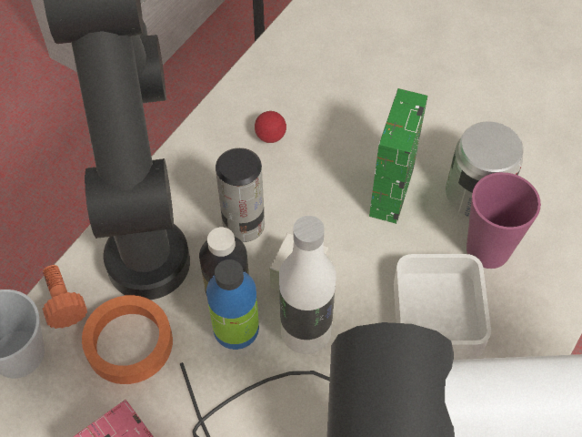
the box at <396, 155> depth estimate: 1012 millimeters.
the bottle at <233, 306> distance from lens: 954 millimeters.
camera-to-can at <241, 193> distance: 1020 millimeters.
the surface at <185, 373> observed depth: 1020 millimeters.
